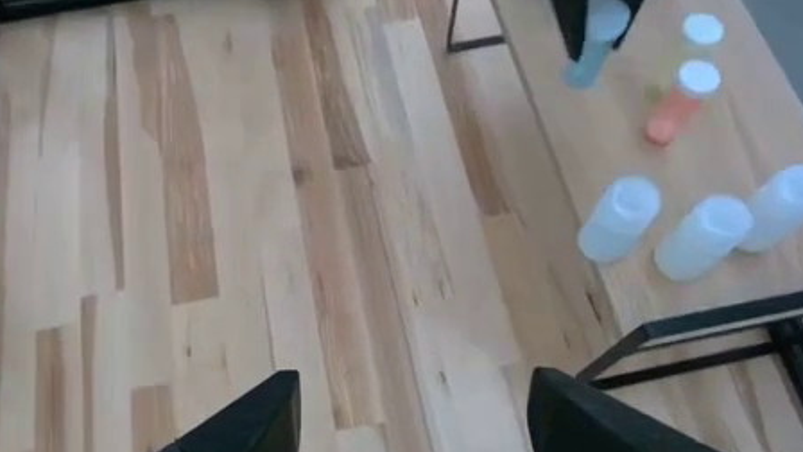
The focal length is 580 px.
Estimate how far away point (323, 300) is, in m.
0.556
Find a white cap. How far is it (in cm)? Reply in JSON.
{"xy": [703, 31], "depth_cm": 39.3}
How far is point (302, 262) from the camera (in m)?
0.572
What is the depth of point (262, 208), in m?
0.596
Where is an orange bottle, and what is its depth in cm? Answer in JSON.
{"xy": [699, 78], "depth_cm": 37.9}
